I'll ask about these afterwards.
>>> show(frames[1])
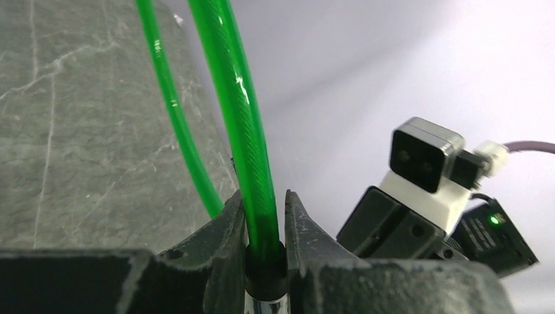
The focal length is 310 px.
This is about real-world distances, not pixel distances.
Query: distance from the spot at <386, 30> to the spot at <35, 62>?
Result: That's roughly 24.9 in.
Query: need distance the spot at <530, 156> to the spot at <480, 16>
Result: Best guess: 11.8 in.
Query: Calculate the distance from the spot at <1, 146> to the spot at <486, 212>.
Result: Around 17.5 in.
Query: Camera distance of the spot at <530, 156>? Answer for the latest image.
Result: Around 23.9 in.
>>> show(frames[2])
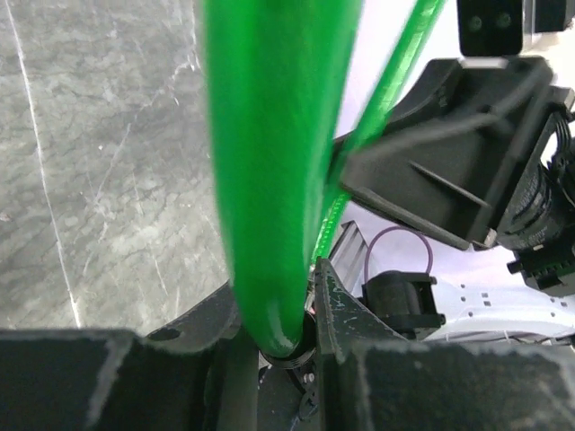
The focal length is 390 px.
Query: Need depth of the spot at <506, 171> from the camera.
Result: 7.2 in.
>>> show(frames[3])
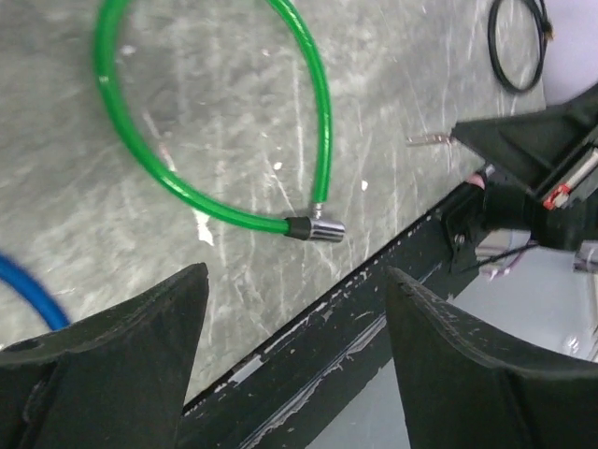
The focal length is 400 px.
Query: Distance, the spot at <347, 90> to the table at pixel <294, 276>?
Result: It's about 7.4 in.
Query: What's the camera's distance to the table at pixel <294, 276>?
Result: 14.8 in from the camera.
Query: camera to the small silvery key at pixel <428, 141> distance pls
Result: Close to 18.6 in.
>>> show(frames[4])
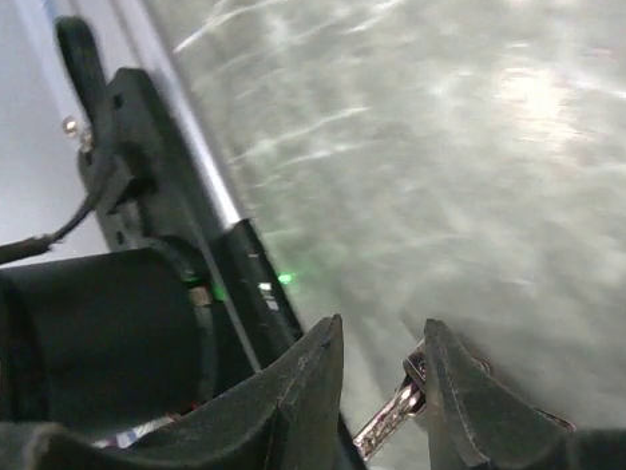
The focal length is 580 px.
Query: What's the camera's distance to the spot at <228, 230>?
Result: Looks like 8.6 in.
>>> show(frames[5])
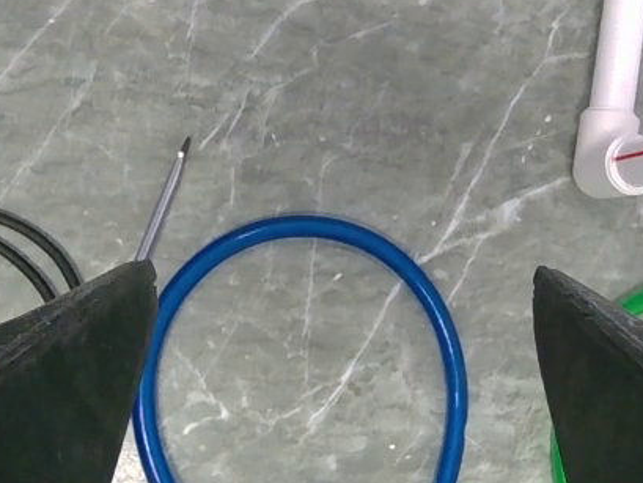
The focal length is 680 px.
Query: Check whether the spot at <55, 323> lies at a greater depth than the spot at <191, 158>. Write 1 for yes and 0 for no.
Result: 0
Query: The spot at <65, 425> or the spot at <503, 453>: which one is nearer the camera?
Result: The spot at <65, 425> is closer to the camera.
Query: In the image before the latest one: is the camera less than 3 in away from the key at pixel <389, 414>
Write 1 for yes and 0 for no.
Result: 0
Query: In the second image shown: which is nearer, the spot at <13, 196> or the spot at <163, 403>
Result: the spot at <163, 403>
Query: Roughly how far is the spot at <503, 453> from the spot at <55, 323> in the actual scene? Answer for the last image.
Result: About 13.2 in, straight-line.
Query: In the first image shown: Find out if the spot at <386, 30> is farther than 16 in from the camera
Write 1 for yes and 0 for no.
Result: 1
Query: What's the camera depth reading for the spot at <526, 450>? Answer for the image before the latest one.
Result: I'd estimate 2.6 in.
